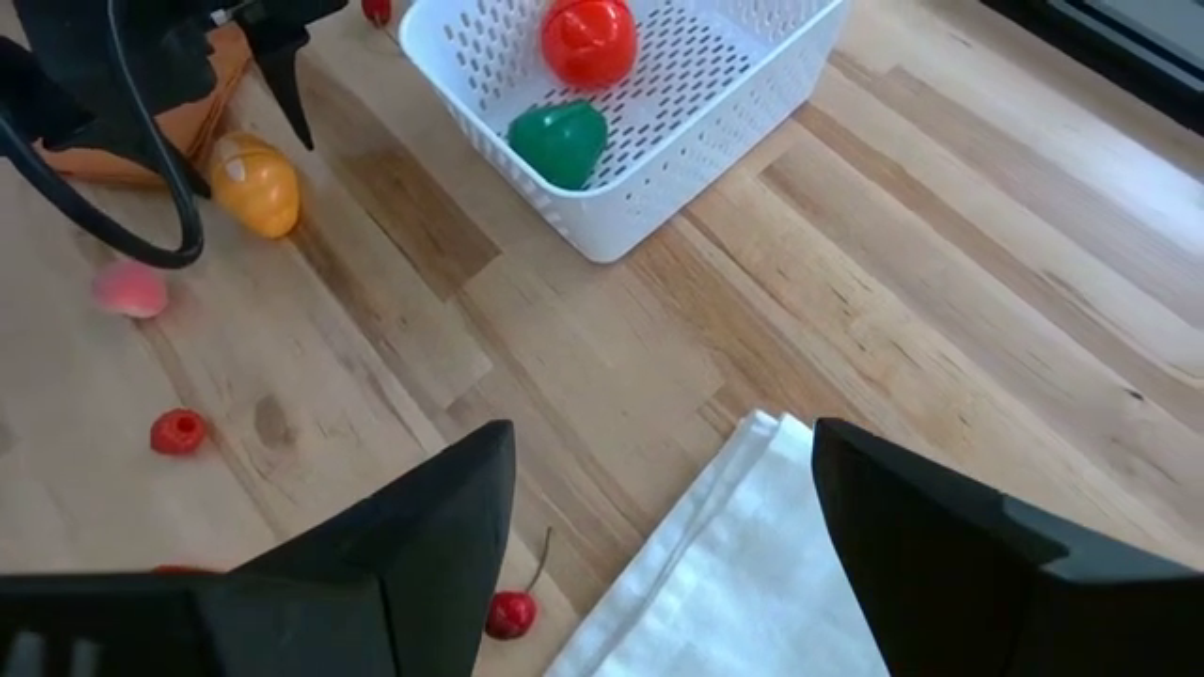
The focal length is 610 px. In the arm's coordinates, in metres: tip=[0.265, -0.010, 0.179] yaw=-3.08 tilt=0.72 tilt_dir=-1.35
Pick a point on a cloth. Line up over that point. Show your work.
Cloth: pixel (732, 563)
Going straight down, the gripper lands at: (691, 518)
Error right in the image ~ 0.018 m
Error up in the image ~ -0.020 m
Image right, in the arm's axes = (cos(yaw), sin(yaw)) = (cos(-3.08), sin(-3.08)) = (-0.998, -0.062)
Image up, in the arm's axes = (-sin(yaw), cos(yaw)) = (0.062, -0.998)
Move = error right * image right + error up * image up = 0.018 * (-0.998, -0.062) + (-0.020) * (0.062, -0.998) = (-0.019, 0.019) m
Goal = tip + move = (0.265, -0.010) + (-0.019, 0.019) = (0.246, 0.009) m
Distance to move = sqrt((-0.019)**2 + 0.019**2) = 0.027 m
Already lined up (within 0.02 m)? 0.027 >= 0.02, so no
